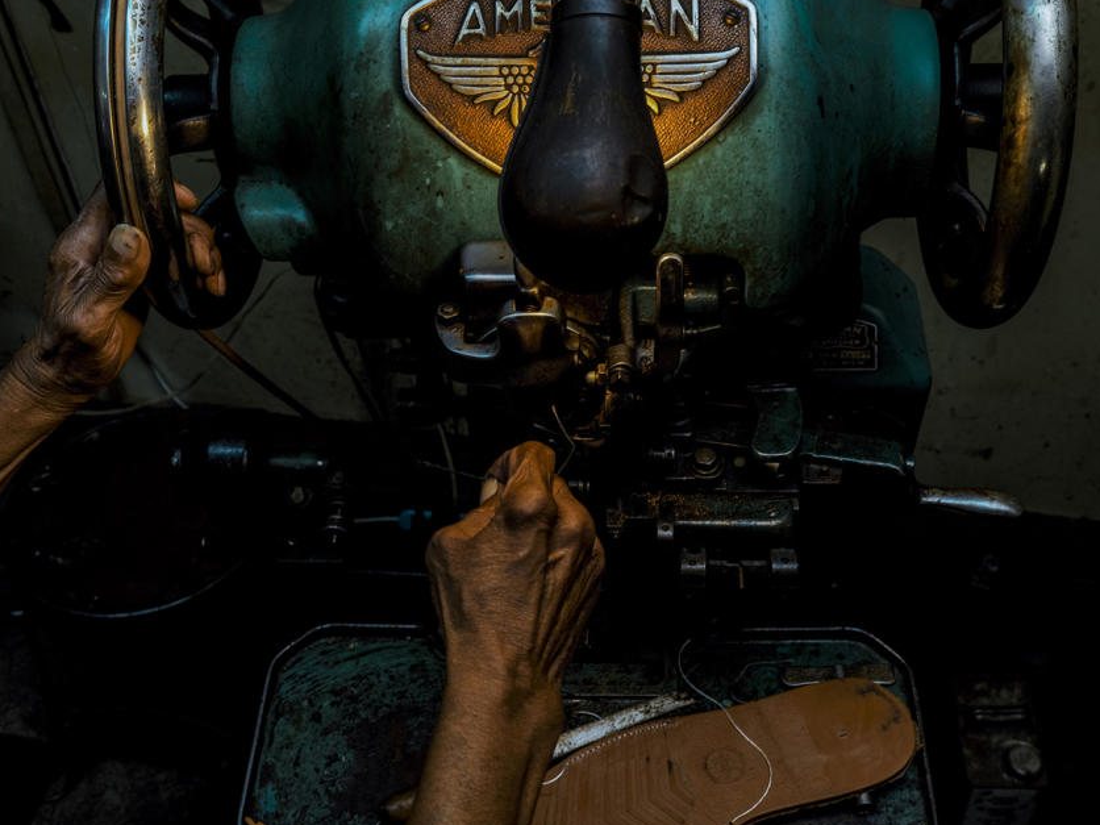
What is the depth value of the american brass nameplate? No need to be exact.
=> ~81 cm
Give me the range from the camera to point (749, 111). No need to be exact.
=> ~80 cm
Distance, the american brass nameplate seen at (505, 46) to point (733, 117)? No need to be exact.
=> ~14 cm
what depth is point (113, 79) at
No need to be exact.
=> ~76 cm
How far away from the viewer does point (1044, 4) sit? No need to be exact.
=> ~75 cm
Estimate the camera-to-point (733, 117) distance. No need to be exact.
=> ~80 cm
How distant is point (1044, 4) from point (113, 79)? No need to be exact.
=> ~52 cm
